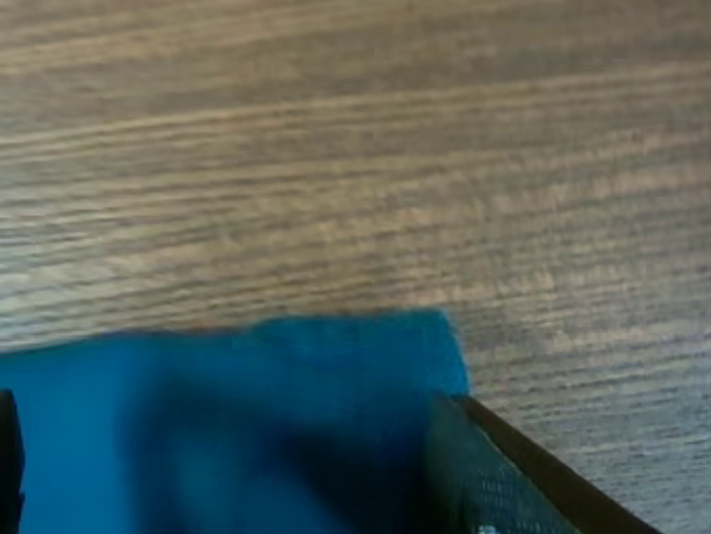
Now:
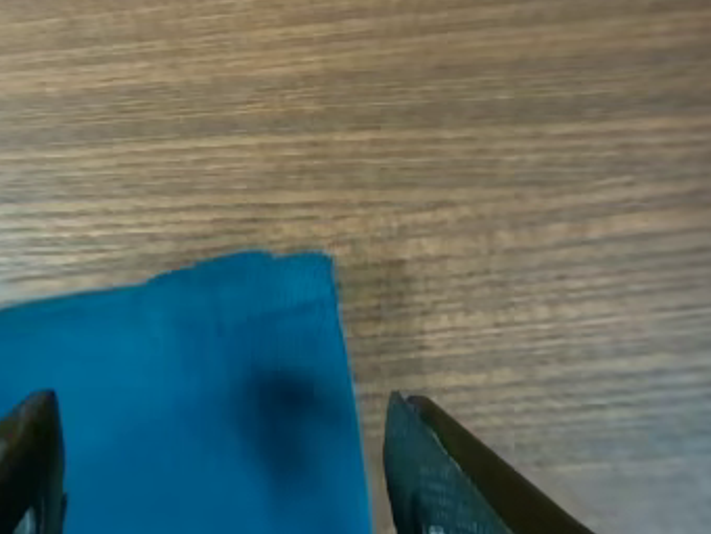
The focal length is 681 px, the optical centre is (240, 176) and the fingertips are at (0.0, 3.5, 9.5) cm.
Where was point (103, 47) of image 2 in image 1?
[62, 23]
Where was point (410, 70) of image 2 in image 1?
[393, 28]
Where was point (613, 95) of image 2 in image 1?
[615, 42]
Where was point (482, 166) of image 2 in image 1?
[474, 127]
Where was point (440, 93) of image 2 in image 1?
[426, 51]
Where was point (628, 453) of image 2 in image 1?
[648, 430]
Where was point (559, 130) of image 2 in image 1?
[556, 84]
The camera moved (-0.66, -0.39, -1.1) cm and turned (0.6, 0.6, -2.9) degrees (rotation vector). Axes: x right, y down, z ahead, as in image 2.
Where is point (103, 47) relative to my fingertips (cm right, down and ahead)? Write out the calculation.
In image 1: (62, 23)
Lens distortion: small
Corrected for the turn = (62, 23) rotated by (-0.6, -0.6, 2.9) degrees = (63, 21)
Disparity in x = 63 − 103 = -40 px
Pixels from centre = 63 − 240 = -177 px
Depth = (focal length × move right − pixels from centre × move ahead) ÷ disparity = (681 × (-0.66) − (-177) × (-1.1)) ÷ (-40) = (-449.46 − 194.7) ÷ (-40) = -644.16 ÷ (-40) = 16.1 cm
Right of the camera = (x − centre x) × depth ÷ focal length = (103 − 240) × 16.1 ÷ 681 = -3.2 cm
Down from the camera = (y − centre y) × depth ÷ focal length = (47 − 176) × 16.1 ÷ 681 = -3.0 cm
From the fingertips = (right, down, depth) − fingertips = (-3.2, -3.0, 16.1) − (0.0, 3.5, 9.5) = (-3.2, -6.5, 6.6) cm
Would the fingertips close on that exact spot? no
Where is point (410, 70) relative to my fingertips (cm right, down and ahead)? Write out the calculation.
In image 1: (393, 28)
Lens distortion: small
Corrected for the turn = (393, 28) rotated by (-0.6, -0.6, 2.9) degrees = (392, 43)
Disparity in y = 43 − 70 = -27 px
Pixels from centre = 43 − 176 = -133 px
Depth = (focal length × move down − pixels from centre × move ahead) ÷ disparity = (681 × (-0.39) − (-133) × (-1.1)) ÷ (-27) = (-265.59 − 146.3) ÷ (-27) = -411.89 ÷ (-27) = 15.3 cm
Right of the camera = (x − centre x) × depth ÷ focal length = (410 − 240) × 15.3 ÷ 681 = 3.8 cm
Down from the camera = (y − centre y) × depth ÷ focal length = (70 − 176) × 15.3 ÷ 681 = -2.4 cm
From the fingertips = (right, down, depth) − fingertips = (3.8, -2.4, 15.3) − (0.0, 3.5, 9.5) = (3.8, -5.9, 5.8) cm
Would the fingertips close on that exact spot? no
